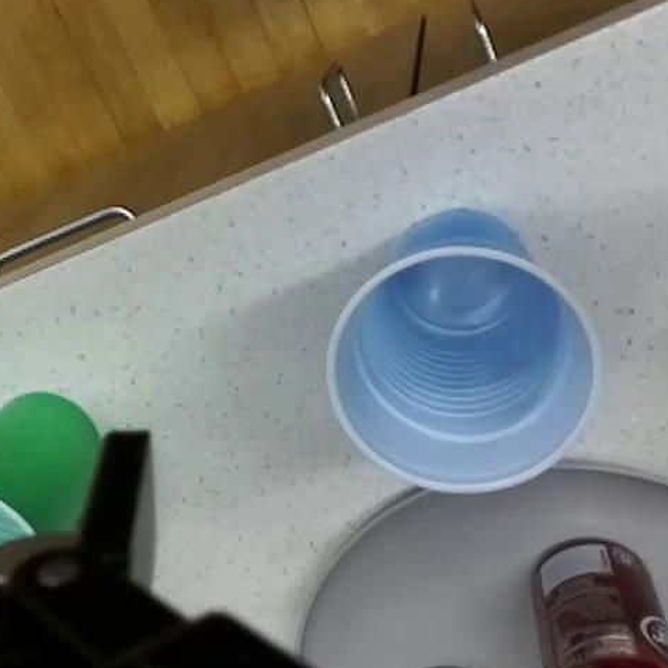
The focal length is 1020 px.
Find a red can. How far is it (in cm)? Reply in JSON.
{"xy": [604, 630], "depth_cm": 43.0}
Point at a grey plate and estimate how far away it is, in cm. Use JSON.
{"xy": [424, 598], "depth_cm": 52.8}
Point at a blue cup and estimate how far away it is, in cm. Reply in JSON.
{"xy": [461, 350], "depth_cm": 45.3}
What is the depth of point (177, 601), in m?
0.562
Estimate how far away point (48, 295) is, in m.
0.502
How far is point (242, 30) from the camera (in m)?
1.284
